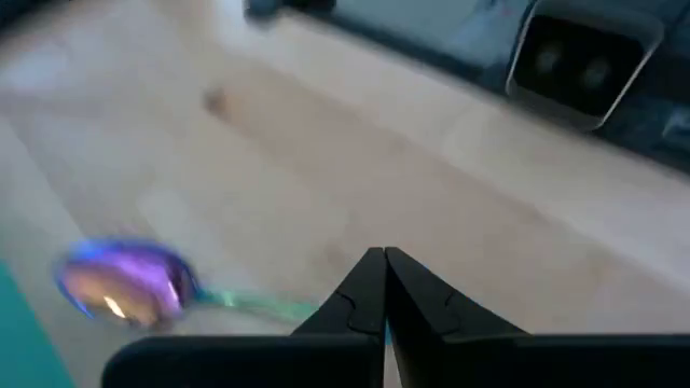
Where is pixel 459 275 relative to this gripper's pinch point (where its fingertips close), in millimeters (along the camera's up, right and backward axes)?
(-10, 32, -23)

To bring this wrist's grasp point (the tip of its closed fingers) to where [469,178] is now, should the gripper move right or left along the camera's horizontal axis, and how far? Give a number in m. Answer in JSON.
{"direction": "right", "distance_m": 0.043}

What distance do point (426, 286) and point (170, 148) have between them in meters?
0.179

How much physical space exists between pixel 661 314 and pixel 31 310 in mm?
257

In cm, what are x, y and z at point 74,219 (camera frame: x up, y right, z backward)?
(-1.2, -14.8, -18.8)

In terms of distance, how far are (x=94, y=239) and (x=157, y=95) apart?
104 mm

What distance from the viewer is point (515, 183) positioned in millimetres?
147

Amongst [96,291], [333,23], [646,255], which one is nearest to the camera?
[646,255]

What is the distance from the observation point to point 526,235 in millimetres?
135

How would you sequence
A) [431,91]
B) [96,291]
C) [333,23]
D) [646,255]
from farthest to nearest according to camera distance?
[333,23] → [431,91] → [96,291] → [646,255]

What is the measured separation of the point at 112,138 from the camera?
21.6 centimetres

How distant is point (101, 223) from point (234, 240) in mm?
81

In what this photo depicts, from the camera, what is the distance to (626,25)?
120 mm

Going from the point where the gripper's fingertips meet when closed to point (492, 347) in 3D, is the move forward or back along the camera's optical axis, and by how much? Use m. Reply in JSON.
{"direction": "back", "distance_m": 0.069}

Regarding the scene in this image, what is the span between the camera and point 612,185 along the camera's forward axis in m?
0.138

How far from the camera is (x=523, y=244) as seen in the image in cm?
13.3

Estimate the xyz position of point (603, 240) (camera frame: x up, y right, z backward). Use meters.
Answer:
(-0.016, 0.095, -0.128)

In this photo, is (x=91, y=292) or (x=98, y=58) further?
(x=98, y=58)

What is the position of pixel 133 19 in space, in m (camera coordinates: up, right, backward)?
(0.150, -0.181, -0.291)

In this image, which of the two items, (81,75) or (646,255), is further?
(81,75)

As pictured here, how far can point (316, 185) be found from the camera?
6.57 inches

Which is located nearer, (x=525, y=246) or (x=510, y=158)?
(x=525, y=246)

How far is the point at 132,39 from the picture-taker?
0.274m

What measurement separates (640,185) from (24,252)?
0.291 meters

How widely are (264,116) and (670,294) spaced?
0.192m

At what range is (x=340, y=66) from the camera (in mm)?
208

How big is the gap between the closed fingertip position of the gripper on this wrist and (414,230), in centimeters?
4.1
